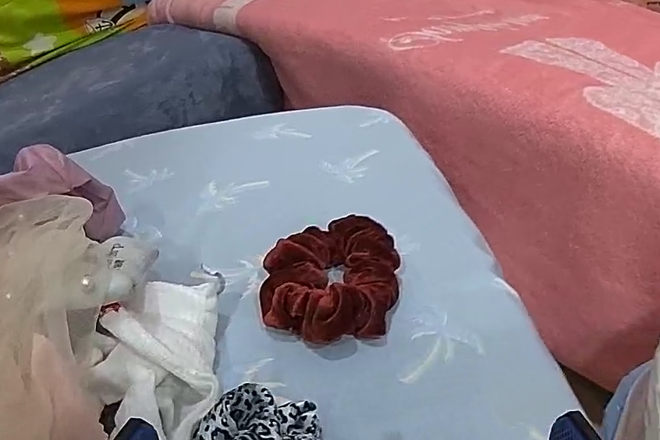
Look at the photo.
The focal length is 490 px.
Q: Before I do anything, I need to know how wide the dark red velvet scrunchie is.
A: About 6.7 cm.
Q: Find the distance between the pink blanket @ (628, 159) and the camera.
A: About 31.2 cm from the camera.
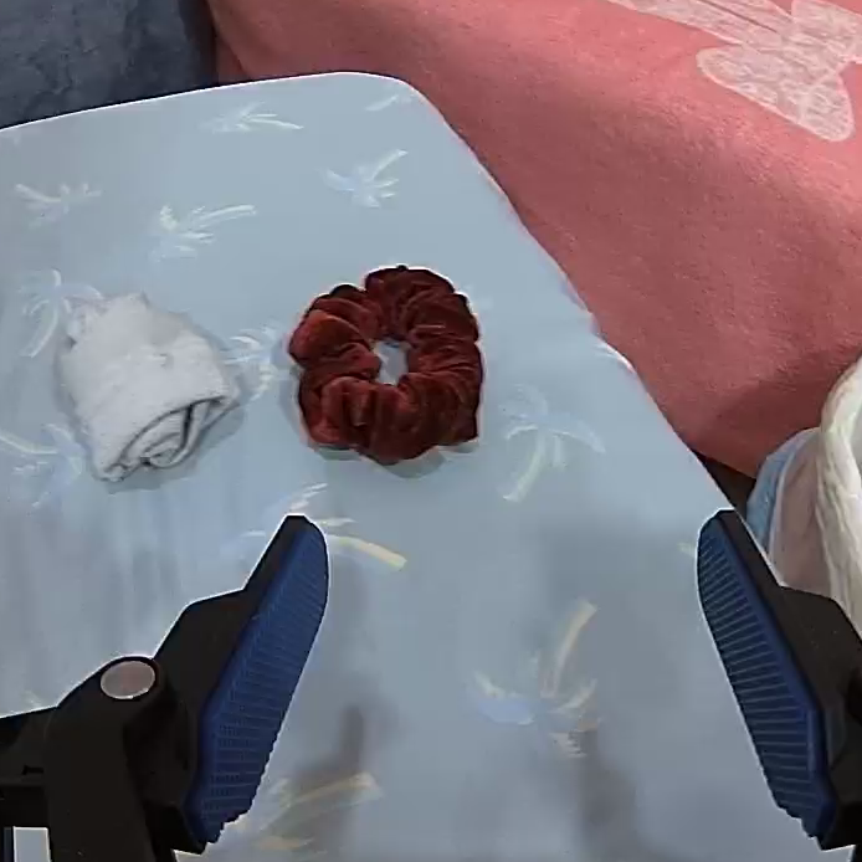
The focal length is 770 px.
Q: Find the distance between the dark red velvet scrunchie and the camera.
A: About 29.6 cm from the camera.
